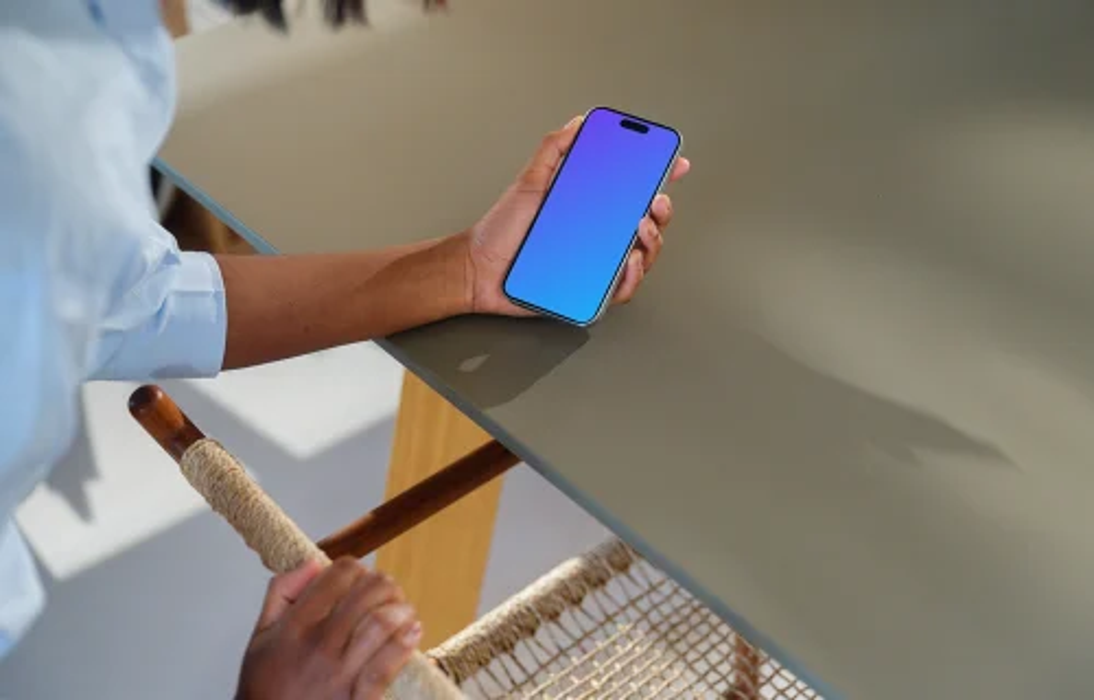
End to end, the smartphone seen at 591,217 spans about 0.14 m.
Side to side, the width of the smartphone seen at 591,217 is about 0.06 m.
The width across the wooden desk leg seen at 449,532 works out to 0.11 m.
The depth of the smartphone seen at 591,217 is 1.10 m.
